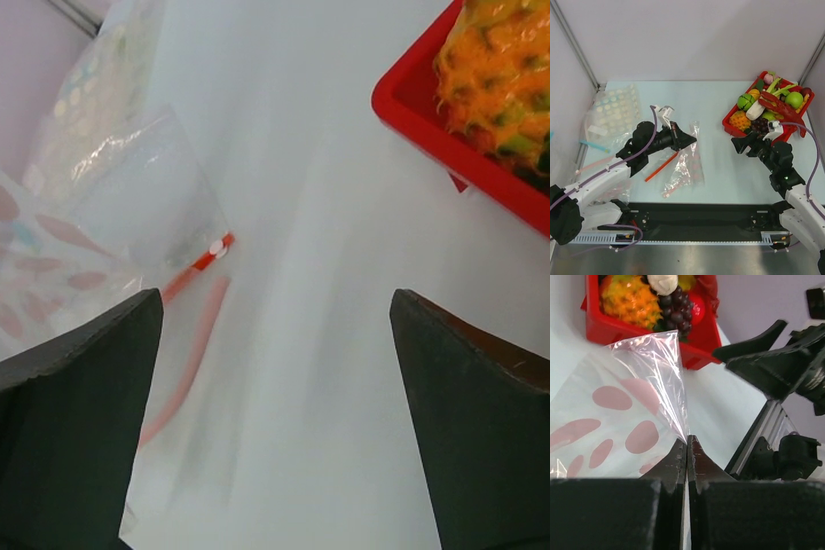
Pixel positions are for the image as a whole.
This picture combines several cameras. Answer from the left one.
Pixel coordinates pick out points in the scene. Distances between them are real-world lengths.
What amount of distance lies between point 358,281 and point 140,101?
0.481 meters

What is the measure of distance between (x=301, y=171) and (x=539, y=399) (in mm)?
362

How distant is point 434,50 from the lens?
25.8 centimetres

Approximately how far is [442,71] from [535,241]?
12.4cm

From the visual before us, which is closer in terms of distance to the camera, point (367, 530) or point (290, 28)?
point (367, 530)

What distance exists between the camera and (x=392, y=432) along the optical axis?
11.06 inches

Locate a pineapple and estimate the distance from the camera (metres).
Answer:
[533, 69], 0.186 metres

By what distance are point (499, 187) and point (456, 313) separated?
0.109m

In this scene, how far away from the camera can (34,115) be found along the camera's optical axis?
794mm

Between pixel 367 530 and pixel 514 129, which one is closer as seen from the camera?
pixel 514 129

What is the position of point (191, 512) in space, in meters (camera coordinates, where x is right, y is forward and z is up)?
(-0.065, 0.342, -0.183)

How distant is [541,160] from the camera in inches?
7.69

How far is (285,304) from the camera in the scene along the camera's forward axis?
0.366 metres

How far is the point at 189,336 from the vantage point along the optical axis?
41.4cm

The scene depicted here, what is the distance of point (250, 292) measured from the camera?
0.391 meters

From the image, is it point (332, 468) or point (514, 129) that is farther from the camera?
point (332, 468)

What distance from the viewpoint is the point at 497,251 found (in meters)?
0.288

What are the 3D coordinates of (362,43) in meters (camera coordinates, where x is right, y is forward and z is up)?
(0.084, 0.432, 0.224)

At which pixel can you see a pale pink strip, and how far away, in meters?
(196,358), 0.398 meters
